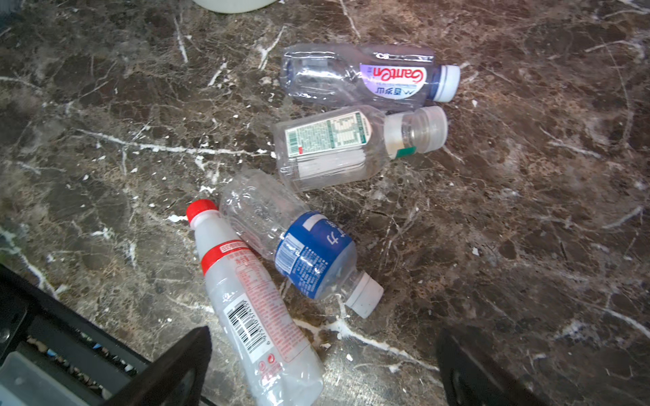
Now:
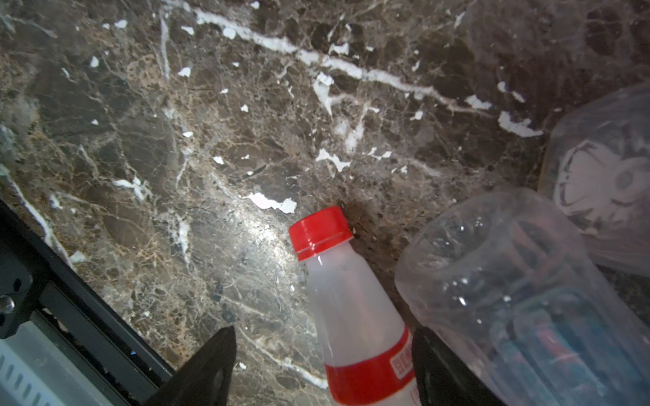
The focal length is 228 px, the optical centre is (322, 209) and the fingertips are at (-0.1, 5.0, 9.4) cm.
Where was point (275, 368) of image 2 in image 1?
[189, 313]
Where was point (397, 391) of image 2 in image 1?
[221, 257]
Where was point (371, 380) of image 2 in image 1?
[211, 256]
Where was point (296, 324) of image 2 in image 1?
[198, 279]
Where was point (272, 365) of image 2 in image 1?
[187, 311]
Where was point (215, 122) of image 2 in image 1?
[149, 188]
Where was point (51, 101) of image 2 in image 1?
[57, 202]
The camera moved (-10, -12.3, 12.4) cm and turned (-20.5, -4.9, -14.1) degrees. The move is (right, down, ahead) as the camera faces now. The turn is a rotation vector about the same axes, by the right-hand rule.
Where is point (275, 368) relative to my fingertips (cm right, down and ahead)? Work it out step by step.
Same point in image 1: (189, 313)
Lens distortion: small
Corrected for the turn = (189, 313) rotated by (20.5, 4.9, 14.1) degrees = (212, 195)
Shift in y = 195 - 368 = -173 px
Pixels from centre = 195 - 209 = -14 px
Depth = (focal length * move down - pixels from centre * move ahead) / shift = (228 * (-12.3) - (-14) * 12.4) / (-173) = (-2804.4 - (-173.6)) / (-173) = -2630.8 / (-173) = 15.2 cm
Right of the camera ~ -3.1 cm
Down from the camera ~ 9.9 cm
From the fingertips = (right, down, depth) - fingertips = (-3.1, 9.9, 15.2) - (-0.1, 5.0, 9.4) = (-3.0, 4.9, 5.8) cm
Would the fingertips close on that exact spot? no
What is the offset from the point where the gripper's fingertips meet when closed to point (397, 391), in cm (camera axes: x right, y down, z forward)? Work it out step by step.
Same point in image 1: (221, 257)
Lens distortion: small
Corrected for the turn = (221, 257) rotated by (20.5, 4.9, 14.1) degrees = (244, 152)
Shift in y = 152 - 391 = -239 px
Pixels from centre = 152 - 209 = -57 px
Depth = (focal length * move down - pixels from centre * move ahead) / shift = (228 * (-12.3) - (-57) * 12.4) / (-239) = (-2804.4 - (-706.8)) / (-239) = -2097.6 / (-239) = 8.8 cm
Right of the camera ~ 2.9 cm
Down from the camera ~ 6.5 cm
From the fingertips = (right, down, depth) - fingertips = (2.9, 6.5, 8.8) - (-0.1, 5.0, 9.4) = (3.0, 1.5, -0.6) cm
Would the fingertips close on that exact spot? maybe
